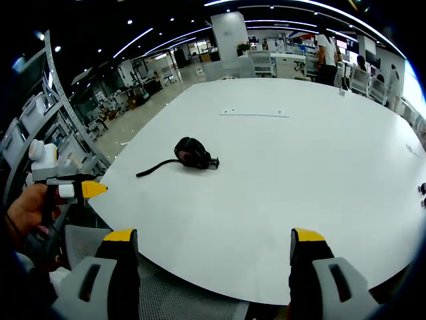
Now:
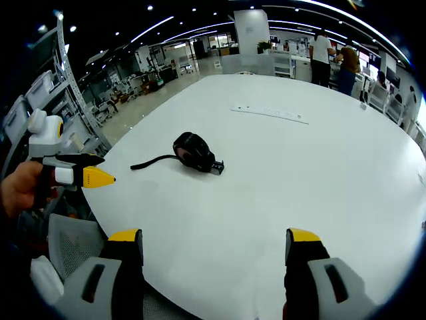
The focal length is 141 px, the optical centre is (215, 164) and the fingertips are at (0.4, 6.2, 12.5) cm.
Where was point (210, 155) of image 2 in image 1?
[206, 154]
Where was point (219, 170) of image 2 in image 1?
[215, 165]
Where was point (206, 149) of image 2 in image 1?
[203, 149]
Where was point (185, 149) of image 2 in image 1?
[185, 151]
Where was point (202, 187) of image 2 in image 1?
[202, 184]
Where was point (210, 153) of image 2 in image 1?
[206, 152]
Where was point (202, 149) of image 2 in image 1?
[200, 149]
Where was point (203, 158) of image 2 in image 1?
[201, 157]
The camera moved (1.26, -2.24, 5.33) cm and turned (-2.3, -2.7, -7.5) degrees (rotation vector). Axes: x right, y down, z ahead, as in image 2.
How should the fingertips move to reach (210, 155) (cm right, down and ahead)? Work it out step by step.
Match in image 1: (206, 154)
Lens distortion: small
With the camera's turn undone = (206, 154) rotated by (2.3, 2.7, 7.5) degrees = (214, 148)
Shift in y = 148 - 155 = -7 px, too small to triangulate
Estimated depth ≈ 32.1 cm
Right of the camera ≈ -1.1 cm
Down from the camera ≈ -2.2 cm
From the fingertips = (right, down, depth) - fingertips = (-1.1, -2.2, 32.1) - (0.4, 6.2, 12.5) = (-1.5, -8.4, 19.6) cm
Between the fingers? no
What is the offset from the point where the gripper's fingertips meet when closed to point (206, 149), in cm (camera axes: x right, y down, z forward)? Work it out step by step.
Match in image 1: (203, 149)
Lens distortion: small
With the camera's turn undone = (203, 149) rotated by (2.3, 2.7, 7.5) degrees = (212, 142)
Shift in y = 142 - 149 = -7 px, too small to triangulate
Estimated depth ≈ 31.0 cm
Right of the camera = (x - centre x) · depth / focal length = (206 - 215) · 31.0 / 141 = -2.0 cm
Down from the camera = (y - centre y) · depth / focal length = (149 - 164) · 31.0 / 141 = -3.3 cm
From the fingertips = (right, down, depth) - fingertips = (-2.0, -3.3, 31.0) - (0.4, 6.2, 12.5) = (-2.4, -9.5, 18.5) cm
Between the fingers? no
